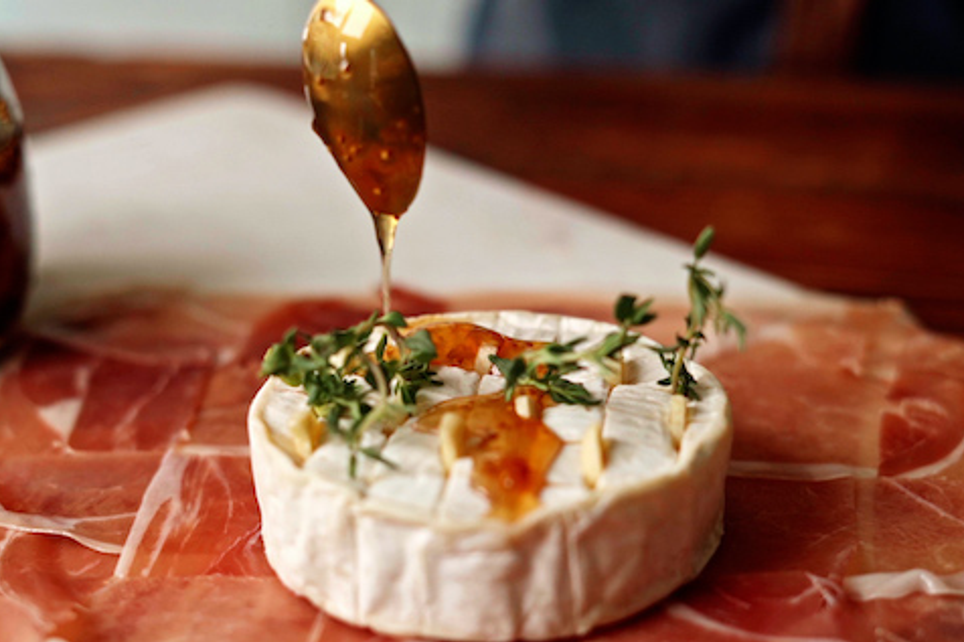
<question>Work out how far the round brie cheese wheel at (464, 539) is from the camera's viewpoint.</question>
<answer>45.8 cm</answer>
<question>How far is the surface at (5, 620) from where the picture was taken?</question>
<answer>49.3 cm</answer>
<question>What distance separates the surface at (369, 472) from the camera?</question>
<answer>47.5 cm</answer>
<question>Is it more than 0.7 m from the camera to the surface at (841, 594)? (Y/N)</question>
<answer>N</answer>
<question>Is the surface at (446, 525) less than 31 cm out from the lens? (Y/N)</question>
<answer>N</answer>
